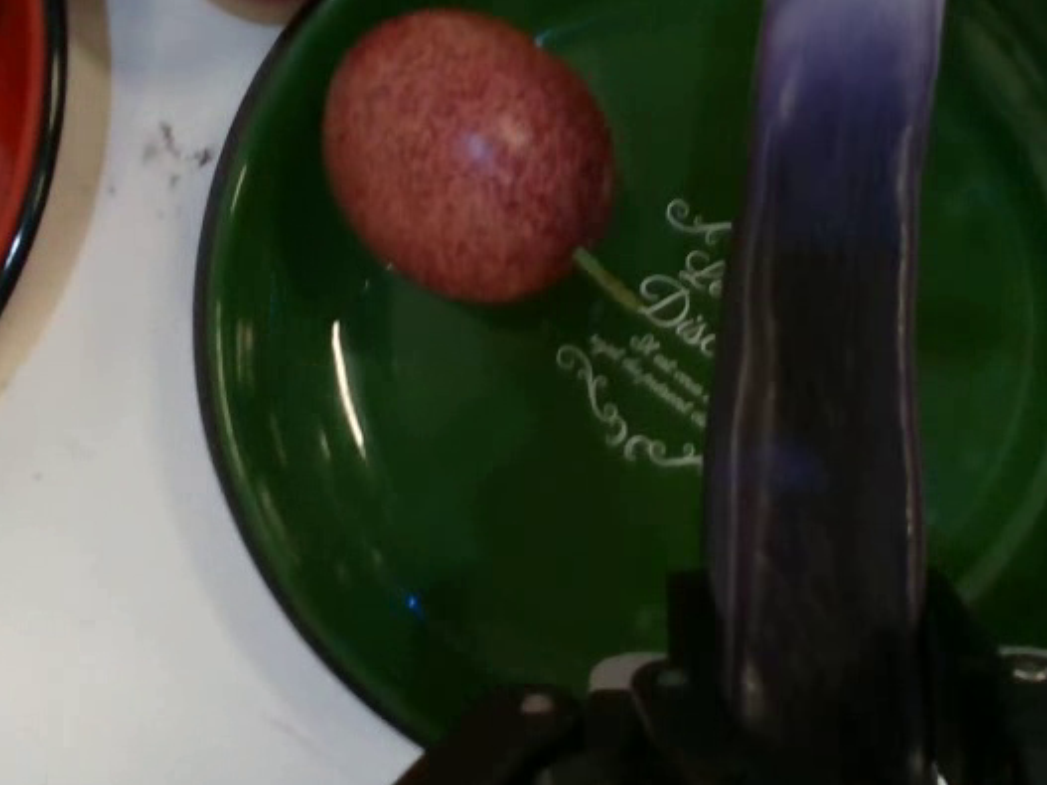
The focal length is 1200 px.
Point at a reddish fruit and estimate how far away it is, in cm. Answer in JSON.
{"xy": [471, 157], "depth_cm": 25.1}
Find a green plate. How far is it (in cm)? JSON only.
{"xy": [352, 529], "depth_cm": 30.1}
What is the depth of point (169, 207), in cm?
31.6
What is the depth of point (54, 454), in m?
0.32
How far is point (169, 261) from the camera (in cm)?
31.5
